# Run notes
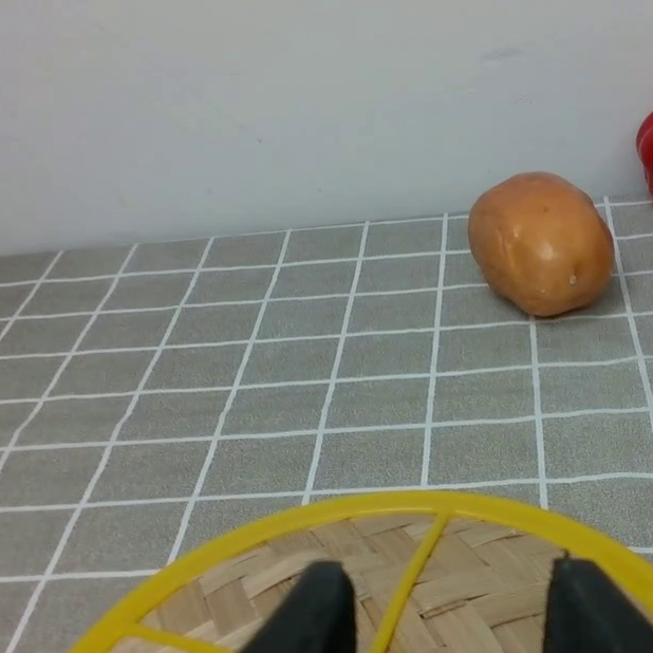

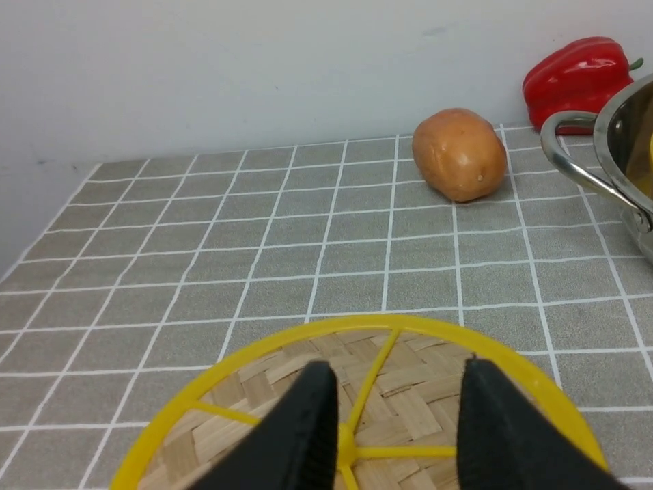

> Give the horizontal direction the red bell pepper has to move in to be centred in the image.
left
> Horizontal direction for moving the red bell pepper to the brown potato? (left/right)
left
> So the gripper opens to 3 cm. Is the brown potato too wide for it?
yep
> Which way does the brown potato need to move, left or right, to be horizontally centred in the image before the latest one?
left
